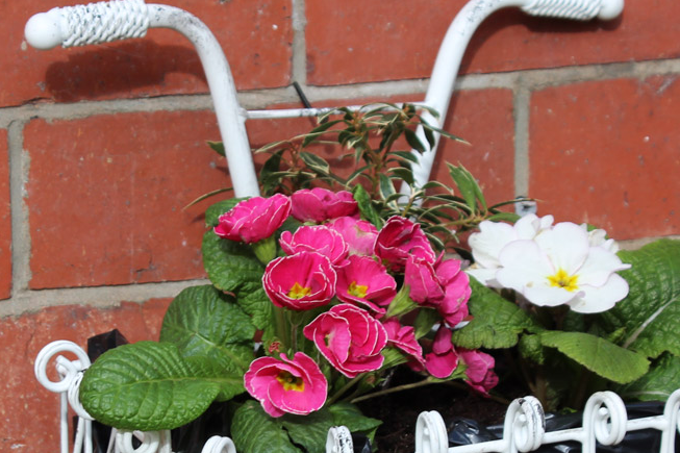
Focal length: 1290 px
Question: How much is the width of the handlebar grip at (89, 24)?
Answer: 1.5 cm

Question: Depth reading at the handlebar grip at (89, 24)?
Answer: 48.9 cm

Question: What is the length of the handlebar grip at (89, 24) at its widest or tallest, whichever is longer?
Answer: 4.7 cm

